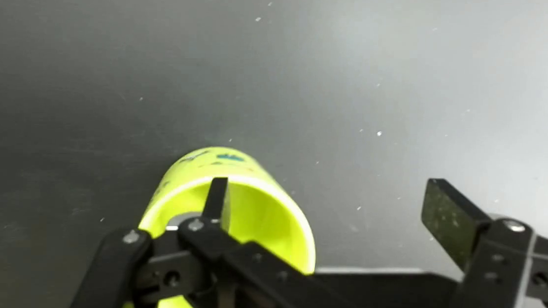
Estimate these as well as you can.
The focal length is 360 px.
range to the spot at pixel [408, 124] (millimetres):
277
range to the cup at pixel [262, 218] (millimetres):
251
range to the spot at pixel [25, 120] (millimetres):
225
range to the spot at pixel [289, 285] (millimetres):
82
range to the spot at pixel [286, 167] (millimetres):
264
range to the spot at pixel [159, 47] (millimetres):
233
